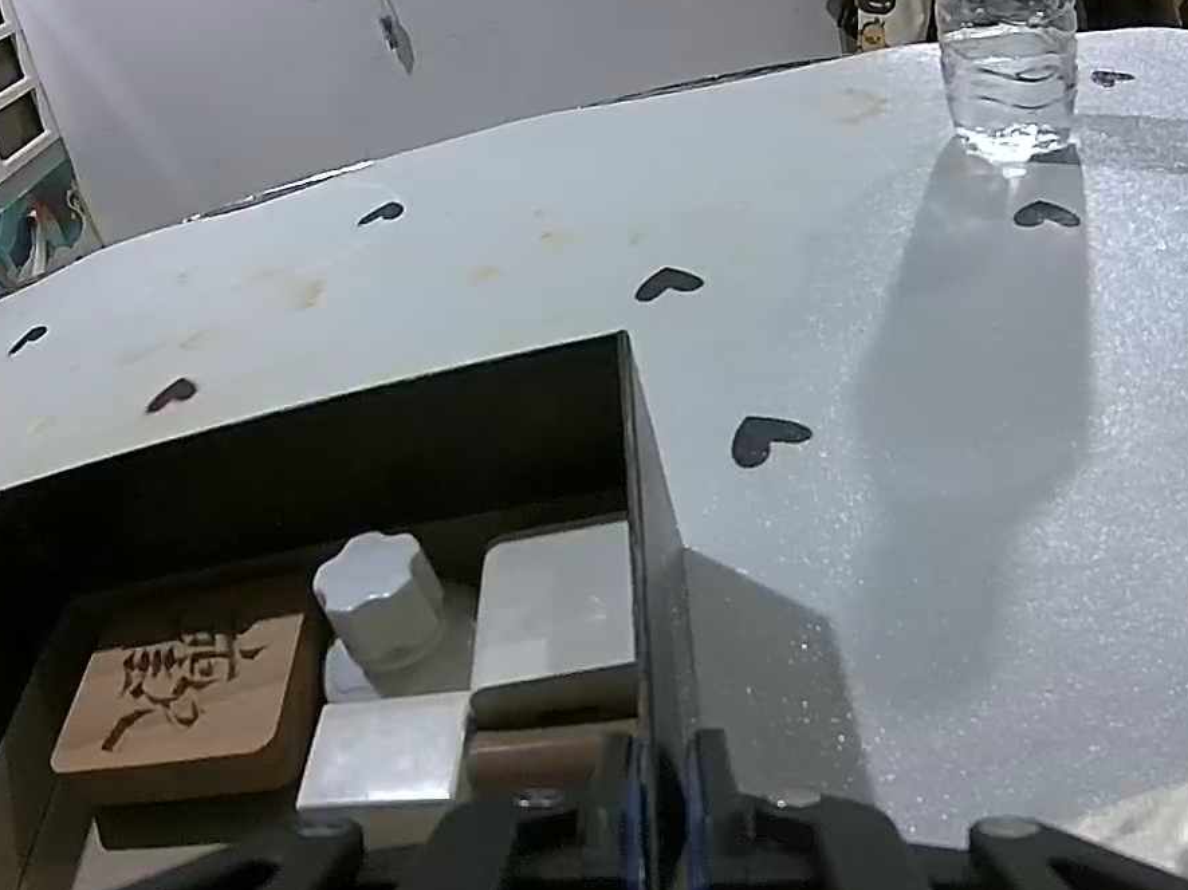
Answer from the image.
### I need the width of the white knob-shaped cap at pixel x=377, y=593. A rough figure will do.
Maybe 3 centimeters.

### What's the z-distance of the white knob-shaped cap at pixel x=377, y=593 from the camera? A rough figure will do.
22 centimeters.

